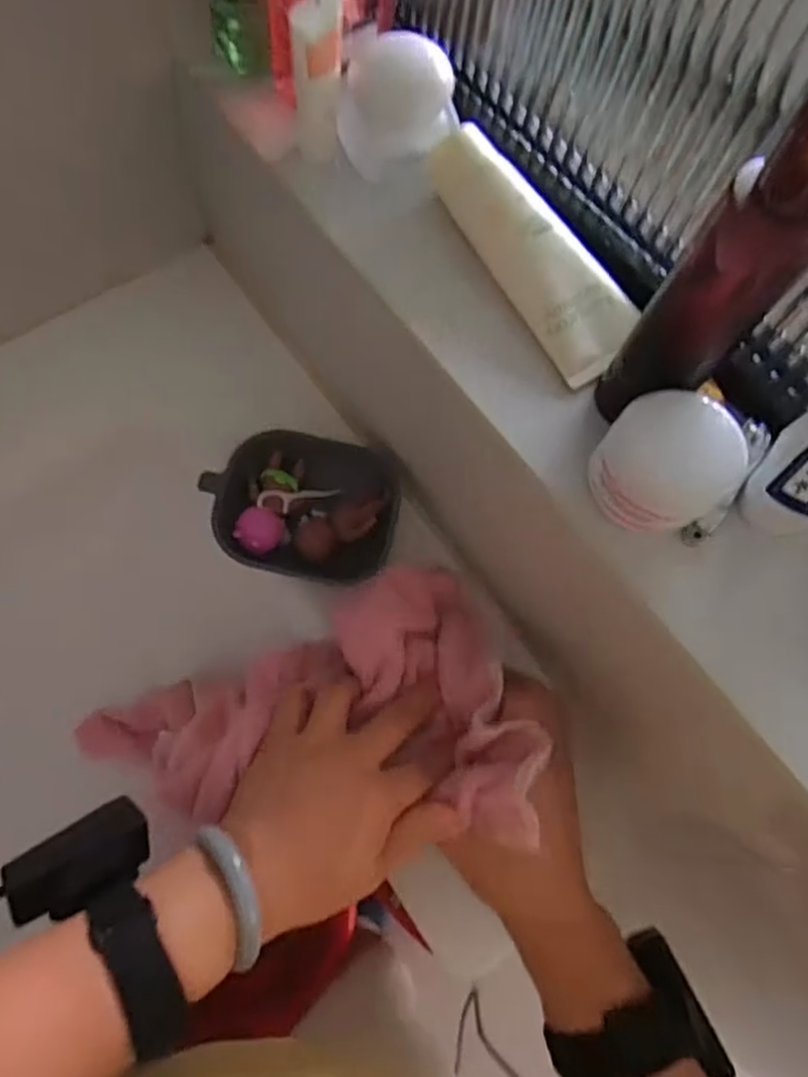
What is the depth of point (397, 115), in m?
0.378
